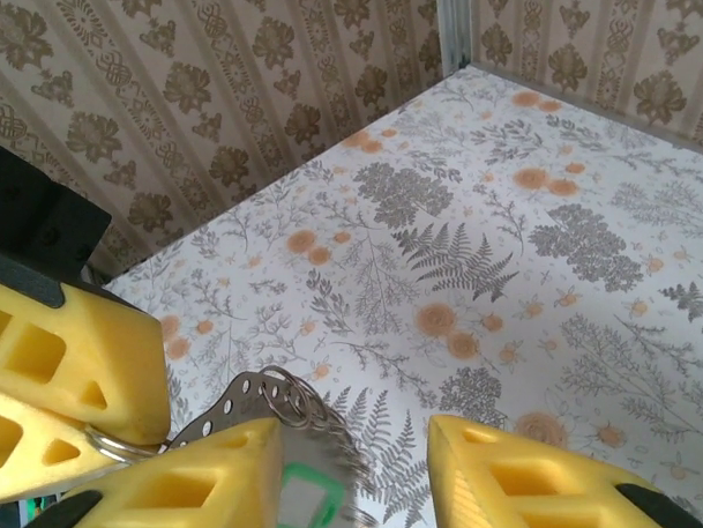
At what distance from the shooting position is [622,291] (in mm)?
444

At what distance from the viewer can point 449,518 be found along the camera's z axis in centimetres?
7.9

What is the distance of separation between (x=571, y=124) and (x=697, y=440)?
1.409 ft

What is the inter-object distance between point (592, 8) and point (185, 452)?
0.723 metres

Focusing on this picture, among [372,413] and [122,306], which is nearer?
[122,306]

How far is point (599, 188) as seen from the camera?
53.5 cm

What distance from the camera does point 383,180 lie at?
0.637m

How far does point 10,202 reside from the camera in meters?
0.135

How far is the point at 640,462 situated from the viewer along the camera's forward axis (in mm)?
349

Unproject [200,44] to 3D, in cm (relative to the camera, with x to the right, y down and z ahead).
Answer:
(-20.3, -29.4, 60.0)

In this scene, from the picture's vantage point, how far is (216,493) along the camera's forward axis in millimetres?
64

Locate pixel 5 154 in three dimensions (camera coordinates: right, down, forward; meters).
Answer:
(-0.102, -0.032, 0.131)

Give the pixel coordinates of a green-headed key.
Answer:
[306,505]

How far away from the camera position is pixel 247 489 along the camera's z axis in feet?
0.223

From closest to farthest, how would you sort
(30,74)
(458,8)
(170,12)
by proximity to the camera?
(30,74) → (170,12) → (458,8)

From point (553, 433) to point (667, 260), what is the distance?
8.81 inches

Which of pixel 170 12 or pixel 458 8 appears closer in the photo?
pixel 170 12

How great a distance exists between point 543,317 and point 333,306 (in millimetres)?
223
